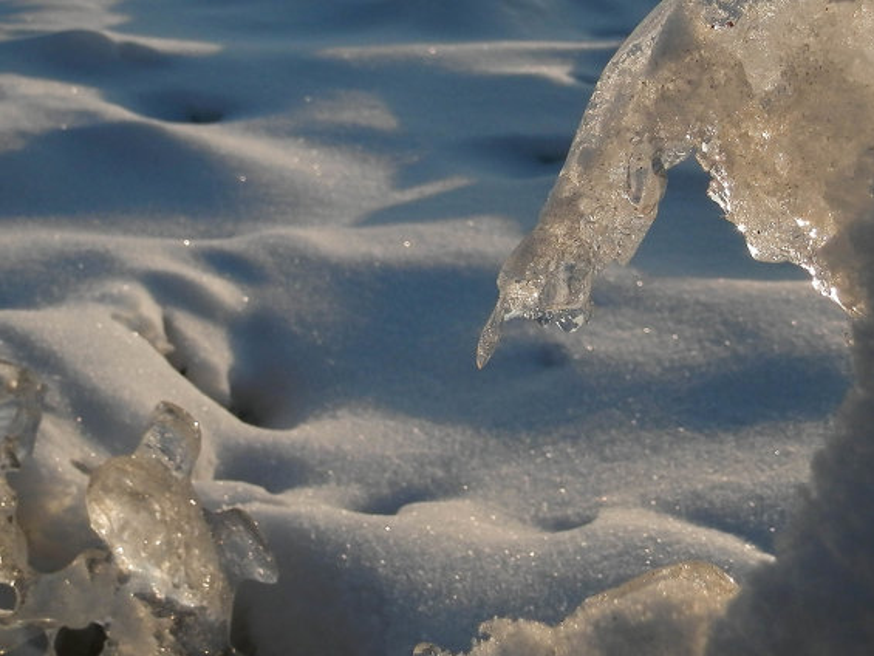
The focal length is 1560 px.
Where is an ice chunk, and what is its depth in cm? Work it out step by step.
Pixel: (177, 529)
Opposite edges: (136, 451), (226, 645)
Size in the image = sqrt((226 - 136)**2 + (645 - 451)**2) = 214 px
True size ~ 9.0 cm
Distance from the camera = focal length * true size / size in the image = 1560 * 9.0 / 214 = 65.6 cm
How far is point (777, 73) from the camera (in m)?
0.490
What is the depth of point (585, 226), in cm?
51.7
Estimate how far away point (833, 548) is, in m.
0.454
